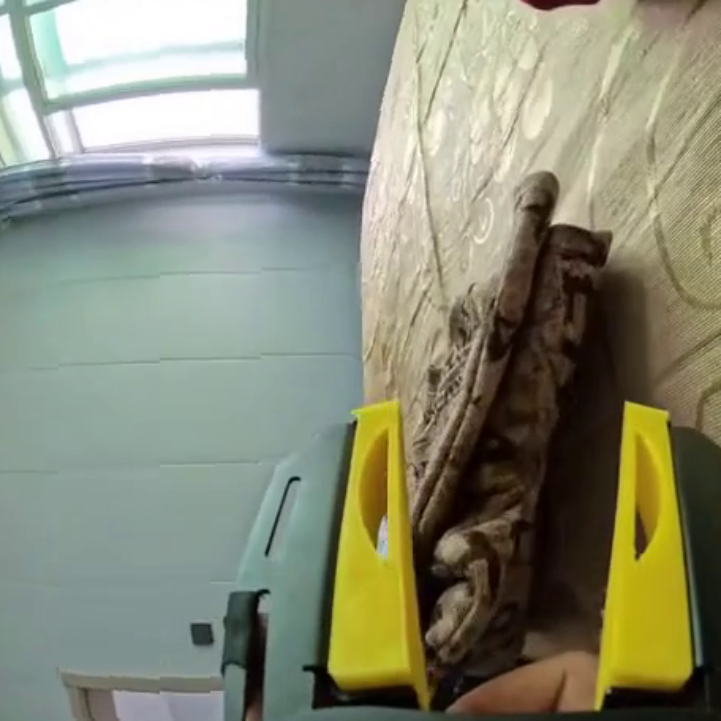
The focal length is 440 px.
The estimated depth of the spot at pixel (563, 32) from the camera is 0.39 meters.
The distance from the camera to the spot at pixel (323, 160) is 2.96 meters.
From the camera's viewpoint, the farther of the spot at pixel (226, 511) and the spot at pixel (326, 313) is the spot at pixel (326, 313).
